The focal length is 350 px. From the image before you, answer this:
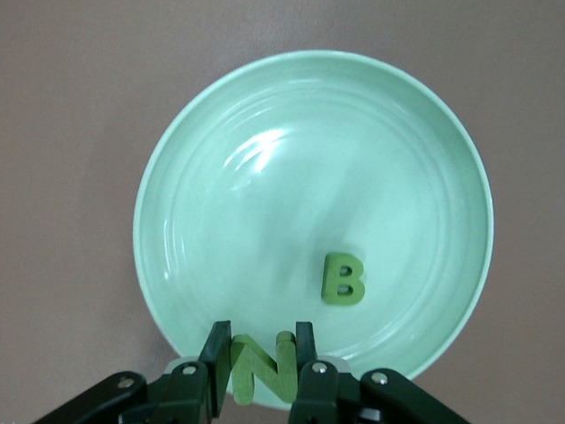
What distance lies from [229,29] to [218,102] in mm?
48

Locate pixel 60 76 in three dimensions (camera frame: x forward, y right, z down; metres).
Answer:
(0.192, -0.123, -0.075)

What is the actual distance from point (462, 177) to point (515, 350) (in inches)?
5.19

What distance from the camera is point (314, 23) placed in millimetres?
199

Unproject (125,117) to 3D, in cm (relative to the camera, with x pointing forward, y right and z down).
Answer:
(19.7, -9.0, -5.4)

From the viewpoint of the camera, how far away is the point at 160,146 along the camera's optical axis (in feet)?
0.574

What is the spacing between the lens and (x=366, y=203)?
211mm

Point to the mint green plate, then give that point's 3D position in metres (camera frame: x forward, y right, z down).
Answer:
(265, 150), at (0.203, -0.010, -0.036)

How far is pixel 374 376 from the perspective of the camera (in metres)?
0.108

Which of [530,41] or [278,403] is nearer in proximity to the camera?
[278,403]

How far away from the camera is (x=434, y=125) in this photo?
0.633 ft

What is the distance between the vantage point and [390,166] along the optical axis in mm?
209

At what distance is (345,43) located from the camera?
0.202 meters

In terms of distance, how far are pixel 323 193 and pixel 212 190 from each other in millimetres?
66

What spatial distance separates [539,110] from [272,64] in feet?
0.562

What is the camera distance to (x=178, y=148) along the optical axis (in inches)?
7.27

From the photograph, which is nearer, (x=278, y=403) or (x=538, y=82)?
(x=278, y=403)
